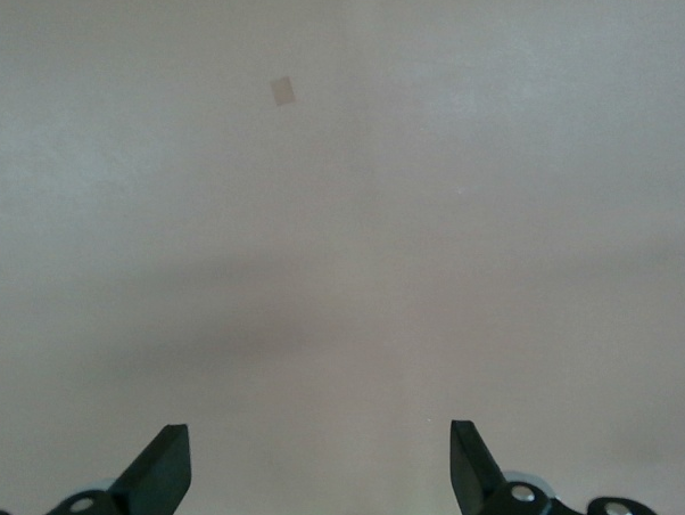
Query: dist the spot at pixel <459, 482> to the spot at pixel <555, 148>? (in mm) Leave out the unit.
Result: 496
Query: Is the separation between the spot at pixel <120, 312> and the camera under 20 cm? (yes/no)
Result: no
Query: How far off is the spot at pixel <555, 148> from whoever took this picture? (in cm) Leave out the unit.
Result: 52.8
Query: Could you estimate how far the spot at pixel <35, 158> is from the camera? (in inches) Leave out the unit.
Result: 21.6
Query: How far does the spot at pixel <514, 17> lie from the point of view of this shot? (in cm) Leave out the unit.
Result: 49.8
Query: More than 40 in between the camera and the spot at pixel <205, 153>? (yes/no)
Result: no
